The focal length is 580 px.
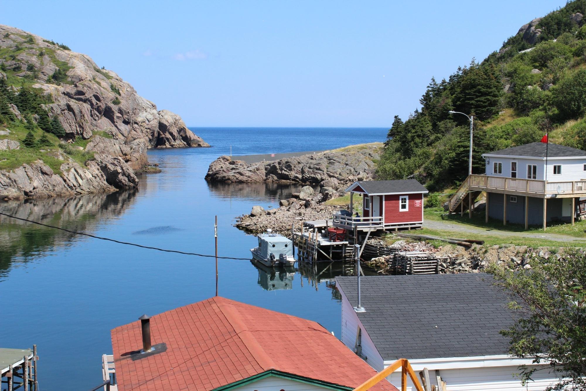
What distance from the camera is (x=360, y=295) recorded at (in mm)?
20156

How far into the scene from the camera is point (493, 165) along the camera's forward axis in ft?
156

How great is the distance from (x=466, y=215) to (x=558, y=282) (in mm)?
37794

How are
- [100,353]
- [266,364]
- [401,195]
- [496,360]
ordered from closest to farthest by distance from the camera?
[266,364] < [496,360] < [100,353] < [401,195]

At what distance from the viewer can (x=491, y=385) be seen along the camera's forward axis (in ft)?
57.7

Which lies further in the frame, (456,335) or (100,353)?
(100,353)

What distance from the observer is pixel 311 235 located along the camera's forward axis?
5319 cm

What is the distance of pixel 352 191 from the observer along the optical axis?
50.6 metres

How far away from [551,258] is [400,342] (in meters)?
5.10

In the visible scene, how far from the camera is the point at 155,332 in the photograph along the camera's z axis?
62.6 feet

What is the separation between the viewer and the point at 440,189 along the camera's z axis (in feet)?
204

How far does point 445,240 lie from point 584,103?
105 feet

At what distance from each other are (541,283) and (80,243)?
53.5m

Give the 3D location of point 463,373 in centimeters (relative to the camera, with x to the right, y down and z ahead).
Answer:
(510, 530, 1739)

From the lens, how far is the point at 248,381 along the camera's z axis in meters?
13.9

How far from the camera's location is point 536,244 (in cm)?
3766

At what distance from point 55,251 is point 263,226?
2186cm

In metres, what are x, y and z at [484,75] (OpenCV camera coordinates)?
(24.41, -15.26, 74.31)

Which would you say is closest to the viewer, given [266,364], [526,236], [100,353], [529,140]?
[266,364]

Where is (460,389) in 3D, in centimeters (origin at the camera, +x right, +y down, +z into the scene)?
(503, 583, 1750)

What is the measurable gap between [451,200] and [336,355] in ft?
123

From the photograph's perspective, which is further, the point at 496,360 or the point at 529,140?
the point at 529,140
